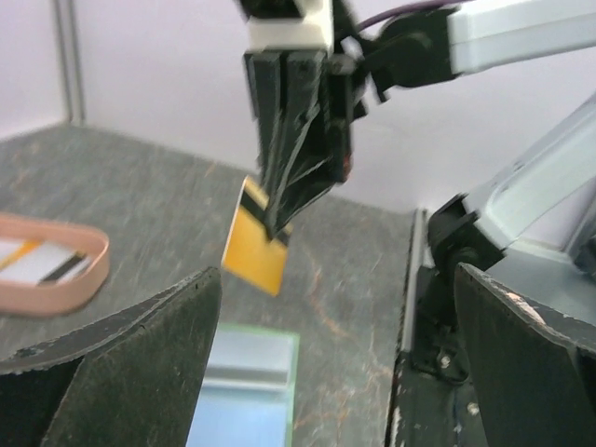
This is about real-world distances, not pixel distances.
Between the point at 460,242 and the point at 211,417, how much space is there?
28.5 centimetres

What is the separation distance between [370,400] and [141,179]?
508mm

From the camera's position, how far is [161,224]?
58.4 centimetres

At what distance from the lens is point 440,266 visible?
424 mm

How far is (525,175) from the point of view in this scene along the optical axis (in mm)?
371

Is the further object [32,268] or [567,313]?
[567,313]

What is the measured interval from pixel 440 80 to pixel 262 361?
300 millimetres

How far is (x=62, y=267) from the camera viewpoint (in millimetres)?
454

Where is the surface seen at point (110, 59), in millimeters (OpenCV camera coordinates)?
(-352, -312, 801)

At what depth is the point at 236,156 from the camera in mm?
813

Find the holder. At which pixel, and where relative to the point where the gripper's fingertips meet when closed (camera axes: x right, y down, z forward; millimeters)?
(249, 392), offset (-57, 130, 212)

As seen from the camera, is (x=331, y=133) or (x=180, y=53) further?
(x=180, y=53)

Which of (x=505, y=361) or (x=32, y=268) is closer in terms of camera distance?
(x=505, y=361)

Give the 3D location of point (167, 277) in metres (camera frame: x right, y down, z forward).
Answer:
(-0.152, 0.064, 0.490)

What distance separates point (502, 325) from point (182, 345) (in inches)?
3.39

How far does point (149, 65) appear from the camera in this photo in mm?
782

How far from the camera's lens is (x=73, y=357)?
2.95 inches

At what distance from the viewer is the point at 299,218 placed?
660 millimetres
